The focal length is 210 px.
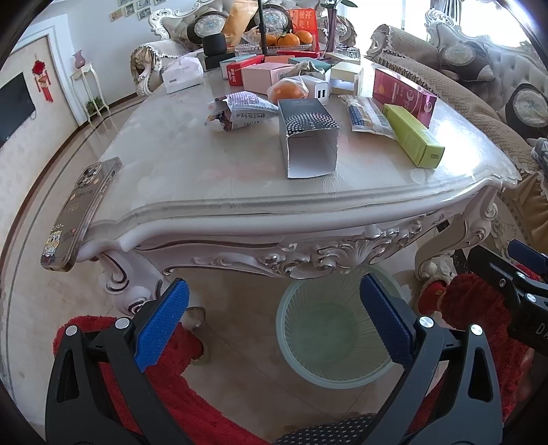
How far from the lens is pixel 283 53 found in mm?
393

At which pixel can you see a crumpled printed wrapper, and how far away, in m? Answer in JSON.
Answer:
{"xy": [240, 109], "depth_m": 0.188}

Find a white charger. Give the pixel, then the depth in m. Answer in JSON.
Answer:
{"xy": [317, 89], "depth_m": 0.231}

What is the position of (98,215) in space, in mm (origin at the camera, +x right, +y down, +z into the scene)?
(-179, -7, 159)

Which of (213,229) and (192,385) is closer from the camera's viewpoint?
(213,229)

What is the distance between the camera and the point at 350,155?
18.2 cm

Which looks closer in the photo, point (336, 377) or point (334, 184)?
point (334, 184)

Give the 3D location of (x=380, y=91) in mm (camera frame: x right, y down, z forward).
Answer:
(173, -212, 260)

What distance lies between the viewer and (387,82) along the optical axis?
0.764ft

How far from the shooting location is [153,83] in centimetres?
110.9

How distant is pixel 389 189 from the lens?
15.7 cm

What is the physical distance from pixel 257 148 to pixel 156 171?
0.11m

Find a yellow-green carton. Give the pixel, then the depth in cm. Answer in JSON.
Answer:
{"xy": [413, 135], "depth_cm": 16.3}

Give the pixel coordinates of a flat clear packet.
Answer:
[365,112]

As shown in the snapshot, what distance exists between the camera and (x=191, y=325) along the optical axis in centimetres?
47.0

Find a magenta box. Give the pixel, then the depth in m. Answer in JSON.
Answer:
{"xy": [404, 95], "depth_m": 0.210}

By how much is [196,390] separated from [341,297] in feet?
1.57

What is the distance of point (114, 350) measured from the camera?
4.6 centimetres

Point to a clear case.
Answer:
(81, 212)

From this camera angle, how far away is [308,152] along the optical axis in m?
0.15

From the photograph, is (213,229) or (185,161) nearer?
(213,229)

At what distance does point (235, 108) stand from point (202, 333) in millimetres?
569
